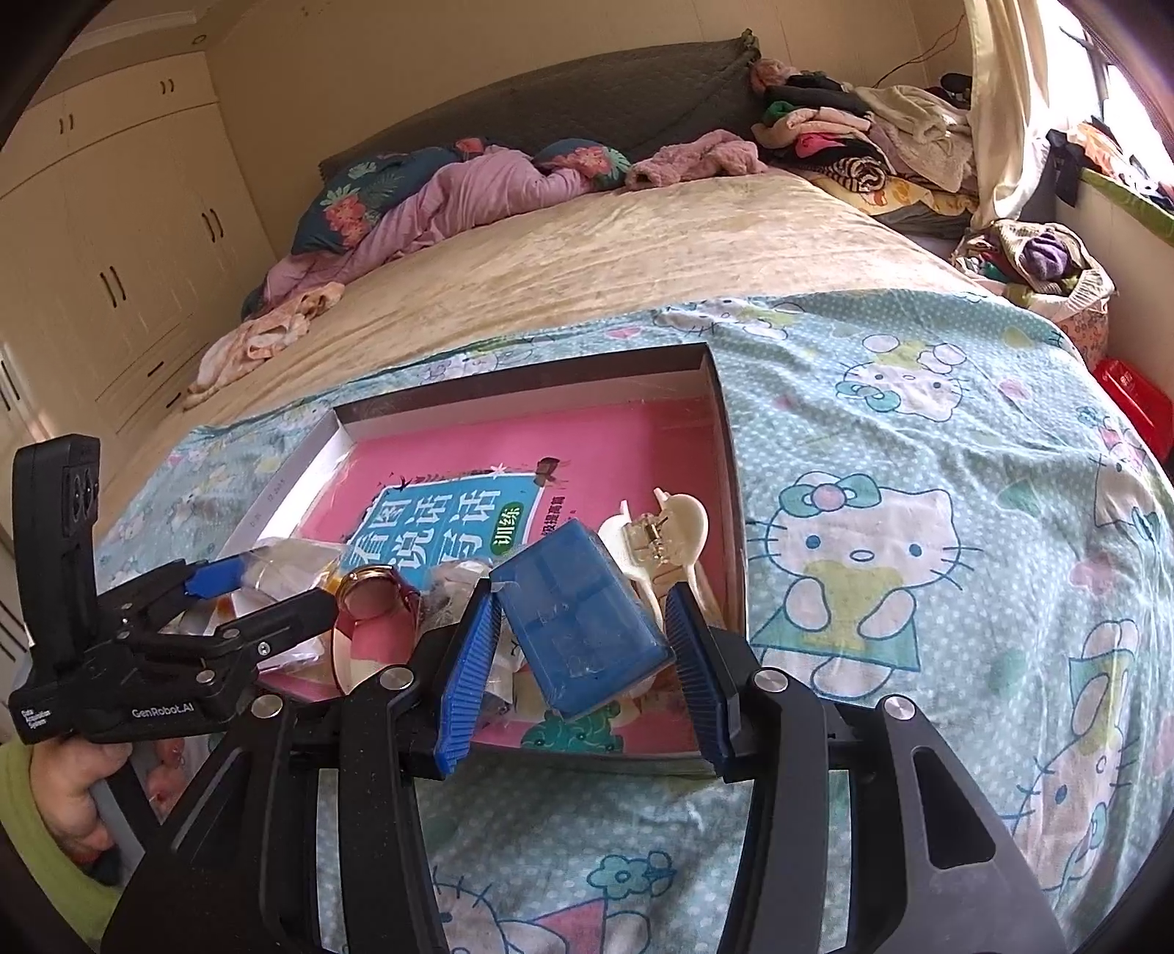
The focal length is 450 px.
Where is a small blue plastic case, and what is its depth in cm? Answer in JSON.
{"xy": [588, 641], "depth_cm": 10.0}
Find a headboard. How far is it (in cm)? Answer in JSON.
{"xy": [633, 100], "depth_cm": 133.5}
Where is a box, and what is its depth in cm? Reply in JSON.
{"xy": [475, 465], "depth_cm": 27.9}
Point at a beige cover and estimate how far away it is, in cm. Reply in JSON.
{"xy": [613, 253], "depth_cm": 60.1}
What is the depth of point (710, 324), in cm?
34.1
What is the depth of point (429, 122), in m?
1.508
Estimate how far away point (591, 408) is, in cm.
29.3
